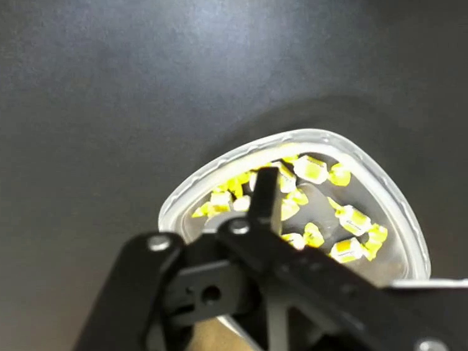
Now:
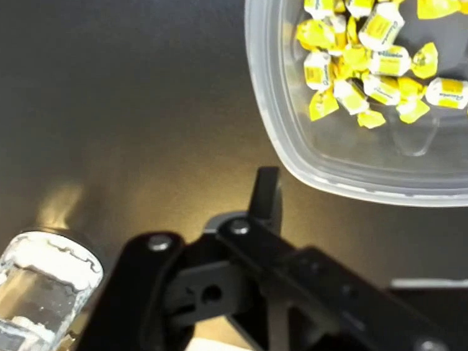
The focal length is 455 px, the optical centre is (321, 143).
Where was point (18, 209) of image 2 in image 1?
out of view
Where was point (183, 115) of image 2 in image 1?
hidden
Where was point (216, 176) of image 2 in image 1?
hidden
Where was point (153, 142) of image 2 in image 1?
hidden
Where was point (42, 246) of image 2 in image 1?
out of view
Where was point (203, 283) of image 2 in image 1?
on the gripper
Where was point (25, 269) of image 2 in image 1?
out of view
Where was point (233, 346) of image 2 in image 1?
out of view
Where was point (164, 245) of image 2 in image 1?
on the gripper
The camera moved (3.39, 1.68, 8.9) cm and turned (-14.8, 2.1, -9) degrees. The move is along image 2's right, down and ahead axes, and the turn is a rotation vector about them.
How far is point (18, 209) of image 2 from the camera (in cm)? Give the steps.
In image 1: out of view, so can't triangulate
Estimated depth ≈ 43.4 cm
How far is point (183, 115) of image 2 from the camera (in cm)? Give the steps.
In image 1: hidden, so can't triangulate
Estimated depth ≈ 32.9 cm
